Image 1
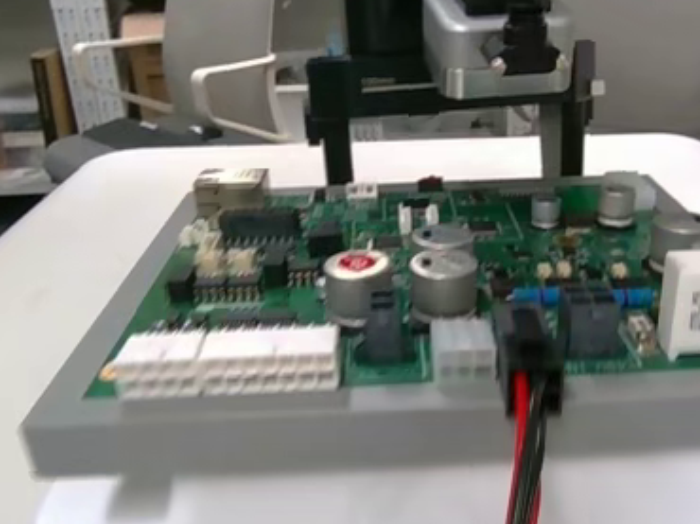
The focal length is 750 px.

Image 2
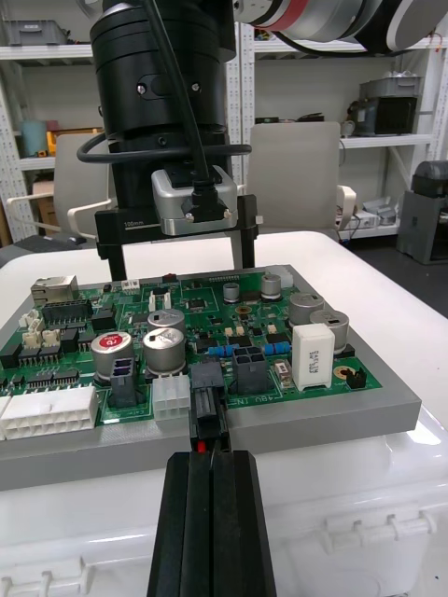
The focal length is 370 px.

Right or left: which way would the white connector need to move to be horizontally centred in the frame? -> right
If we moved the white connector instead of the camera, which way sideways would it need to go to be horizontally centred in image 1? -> left
